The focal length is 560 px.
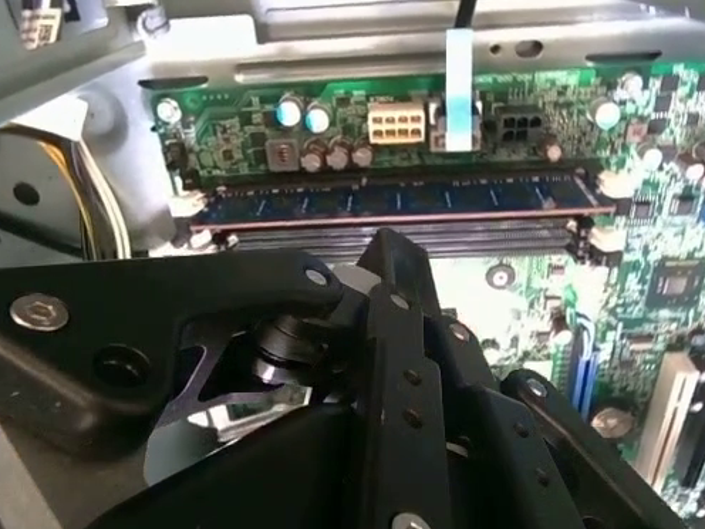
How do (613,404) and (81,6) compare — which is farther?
(613,404)

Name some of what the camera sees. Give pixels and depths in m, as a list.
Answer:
- ram (391,196): 0.188 m

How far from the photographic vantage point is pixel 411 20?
0.193m

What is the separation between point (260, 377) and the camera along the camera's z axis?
10.7cm

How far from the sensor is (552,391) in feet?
0.373

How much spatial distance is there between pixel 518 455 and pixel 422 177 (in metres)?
0.130

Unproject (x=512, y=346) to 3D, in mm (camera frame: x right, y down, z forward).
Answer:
(70, 36, 242)

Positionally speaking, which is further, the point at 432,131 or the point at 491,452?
the point at 432,131

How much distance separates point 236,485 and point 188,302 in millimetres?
31

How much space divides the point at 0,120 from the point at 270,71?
0.324 ft

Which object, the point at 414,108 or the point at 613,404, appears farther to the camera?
the point at 613,404

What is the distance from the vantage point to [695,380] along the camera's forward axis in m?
0.227

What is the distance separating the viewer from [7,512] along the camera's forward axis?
0.066 meters

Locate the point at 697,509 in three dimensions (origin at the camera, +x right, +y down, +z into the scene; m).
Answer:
(0.186, 0.132, 0.290)

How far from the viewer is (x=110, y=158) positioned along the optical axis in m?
0.221

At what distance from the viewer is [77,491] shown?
0.064m

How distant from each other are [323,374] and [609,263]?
5.25 inches

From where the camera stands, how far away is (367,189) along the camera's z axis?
19.2 cm
